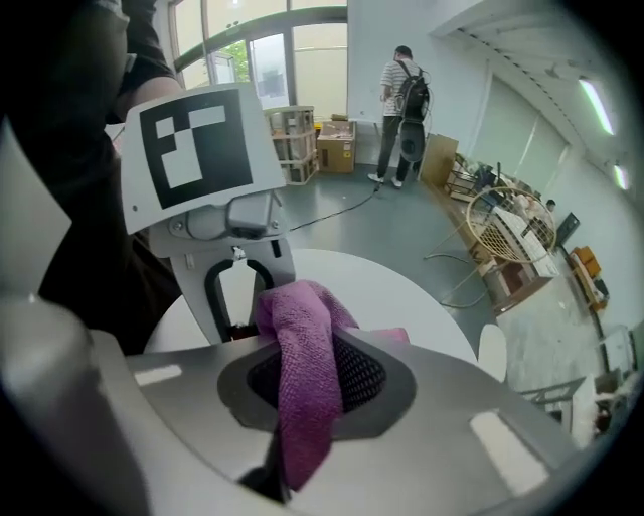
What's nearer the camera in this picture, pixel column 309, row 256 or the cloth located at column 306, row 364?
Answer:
The cloth located at column 306, row 364
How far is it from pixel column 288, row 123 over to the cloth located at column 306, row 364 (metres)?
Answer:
1.944 metres
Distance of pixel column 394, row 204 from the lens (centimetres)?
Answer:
157.7 centimetres
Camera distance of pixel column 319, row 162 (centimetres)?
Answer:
205.4 centimetres
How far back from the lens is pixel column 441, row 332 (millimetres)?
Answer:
168 millimetres
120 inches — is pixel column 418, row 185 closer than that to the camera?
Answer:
Yes
